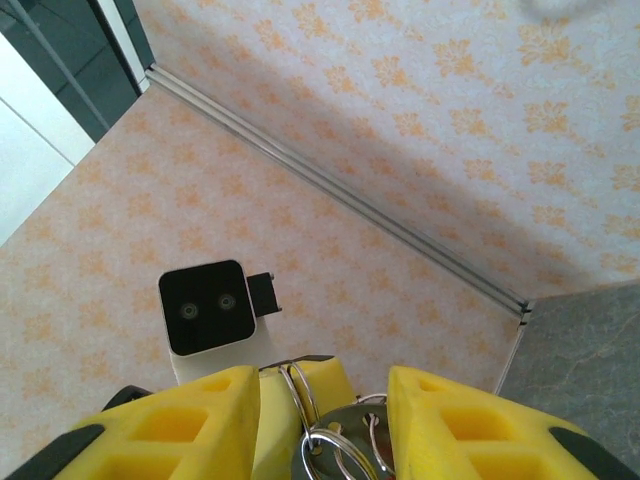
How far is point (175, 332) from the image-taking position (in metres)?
0.181

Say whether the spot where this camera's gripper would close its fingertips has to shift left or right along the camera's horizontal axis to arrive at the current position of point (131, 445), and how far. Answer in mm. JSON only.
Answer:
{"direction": "left", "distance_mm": 30}

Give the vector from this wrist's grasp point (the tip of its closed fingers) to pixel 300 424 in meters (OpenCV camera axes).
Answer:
(-0.007, 0.014, 0.009)

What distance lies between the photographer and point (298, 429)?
0.333 ft

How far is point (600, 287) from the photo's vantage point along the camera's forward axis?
0.627 meters

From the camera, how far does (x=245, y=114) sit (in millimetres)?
813

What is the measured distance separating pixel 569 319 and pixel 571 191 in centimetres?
25.9

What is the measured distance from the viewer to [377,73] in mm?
517

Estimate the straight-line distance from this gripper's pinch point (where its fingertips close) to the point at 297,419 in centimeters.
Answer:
1.7

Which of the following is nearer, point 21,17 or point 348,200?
point 348,200

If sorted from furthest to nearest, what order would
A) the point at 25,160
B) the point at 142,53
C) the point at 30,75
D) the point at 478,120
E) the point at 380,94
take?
1. the point at 142,53
2. the point at 25,160
3. the point at 30,75
4. the point at 380,94
5. the point at 478,120

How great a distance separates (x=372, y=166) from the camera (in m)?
0.718

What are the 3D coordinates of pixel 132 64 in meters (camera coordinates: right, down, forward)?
(-1.203, -1.082, 2.433)

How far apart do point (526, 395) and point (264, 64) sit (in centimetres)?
69.2

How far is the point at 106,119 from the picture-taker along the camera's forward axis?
2691mm

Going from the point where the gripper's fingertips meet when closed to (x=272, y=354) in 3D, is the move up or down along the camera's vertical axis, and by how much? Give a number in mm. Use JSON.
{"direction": "down", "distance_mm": 24}

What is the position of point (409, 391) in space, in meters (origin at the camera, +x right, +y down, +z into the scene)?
(0.017, 0.030, 0.076)

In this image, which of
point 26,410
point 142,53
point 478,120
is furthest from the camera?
point 142,53

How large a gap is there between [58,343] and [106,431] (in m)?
0.786

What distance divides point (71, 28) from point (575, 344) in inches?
119.69

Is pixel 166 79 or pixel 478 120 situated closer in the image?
pixel 478 120

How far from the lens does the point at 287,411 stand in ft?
0.331

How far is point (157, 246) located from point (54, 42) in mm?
2374

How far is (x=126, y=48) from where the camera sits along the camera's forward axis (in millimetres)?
2320

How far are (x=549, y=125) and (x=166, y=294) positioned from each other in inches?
17.58

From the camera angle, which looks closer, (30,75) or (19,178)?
(30,75)

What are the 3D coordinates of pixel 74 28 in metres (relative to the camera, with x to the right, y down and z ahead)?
(-1.566, -1.307, 2.429)
